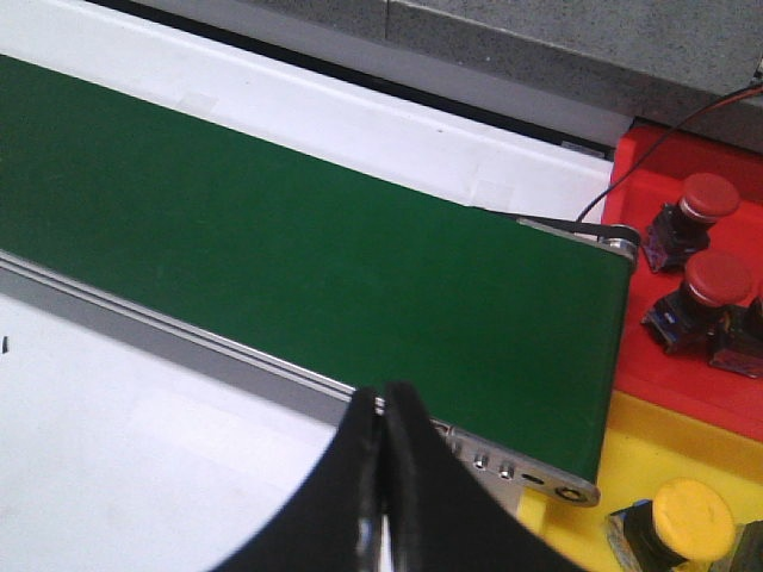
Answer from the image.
**Find the gripper displacement, left-right and up-down in the camera view, that aligns it with the yellow tray at 656,443. Give it in m. A rough figure will do.**
0.17 m to the right / 0.16 m down.

**Find the gripper displacement, left-right and up-down in the camera view, that aligns it with the yellow button at 693,517. Give it in m. A rough figure will do.**
0.14 m to the right / 0.13 m down.

**How far are you from the red button at 719,279? Measure from the fingertips. Give it in m. A rough figure will do.**
0.32 m.

